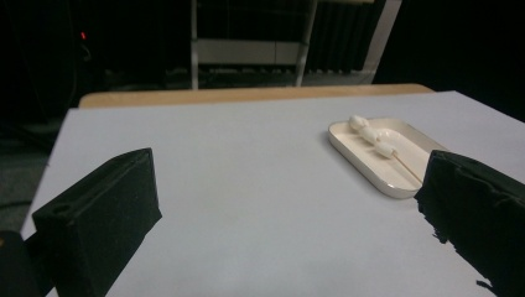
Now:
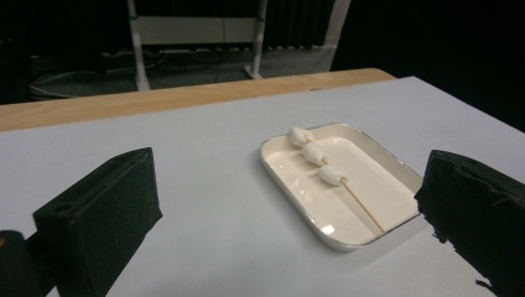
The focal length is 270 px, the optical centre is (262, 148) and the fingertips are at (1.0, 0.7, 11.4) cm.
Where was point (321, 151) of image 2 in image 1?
[376, 133]
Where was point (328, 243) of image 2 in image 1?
[387, 191]
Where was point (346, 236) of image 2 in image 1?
[400, 187]
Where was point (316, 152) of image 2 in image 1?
[372, 133]
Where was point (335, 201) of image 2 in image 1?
[388, 169]
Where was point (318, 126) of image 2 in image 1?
[372, 118]
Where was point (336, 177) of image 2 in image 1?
[389, 150]
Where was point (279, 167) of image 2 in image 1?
[345, 142]
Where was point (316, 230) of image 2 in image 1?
[378, 184]
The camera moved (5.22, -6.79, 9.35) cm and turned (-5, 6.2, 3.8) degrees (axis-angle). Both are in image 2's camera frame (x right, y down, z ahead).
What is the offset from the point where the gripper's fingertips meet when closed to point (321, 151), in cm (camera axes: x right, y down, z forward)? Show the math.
Match in image 1: (376, 133)
Lens distortion: small
Corrected for the turn = (376, 133) rotated by (5, -6.2, -3.8) degrees = (342, 104)
Parallax in y = 104 - 151 = -47 px
Pixels from centre = 104 - 148 = -44 px
Depth = (focal length * move down - pixels from centre * move ahead) / parallax = (270 * (-6.79) - (-44) * 9.35) / (-47) = (-1833.3 - (-411.4)) / (-47) = -1421.9 / (-47) = 30.3 cm
Right of the camera = (x - centre x) * depth / focal length = (321 - 262) * 30.3 / 270 = 6.6 cm
Down from the camera = (y - centre y) * depth / focal length = (151 - 148) * 30.3 / 270 = 0.3 cm
Offset = (right, down, depth) - fingertips = (6.6, 0.3, 30.3) - (1.0, 0.7, 11.4) = (5.6, -0.4, 18.9) cm
Between the fingers? no
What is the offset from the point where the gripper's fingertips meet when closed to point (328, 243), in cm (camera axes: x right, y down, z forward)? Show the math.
Match in image 1: (387, 191)
Lens distortion: small
Corrected for the turn = (387, 191) rotated by (5, -6.2, -3.8) degrees = (354, 159)
Parallax in y = 159 - 243 = -84 px
Pixels from centre = 159 - 148 = 11 px
Depth = (focal length * move down - pixels from centre * move ahead) / parallax = (270 * (-6.79) - 11 * 9.35) / (-84) = (-1833.3 - 102.85) / (-84) = -1936.15 / (-84) = 23.0 cm
Right of the camera = (x - centre x) * depth / focal length = (328 - 262) * 23.0 / 270 = 5.6 cm
Down from the camera = (y - centre y) * depth / focal length = (243 - 148) * 23.0 / 270 = 8.1 cm
Offset = (right, down, depth) - fingertips = (5.6, 8.1, 23.0) - (1.0, 0.7, 11.4) = (4.6, 7.4, 11.6) cm
Between the fingers? no
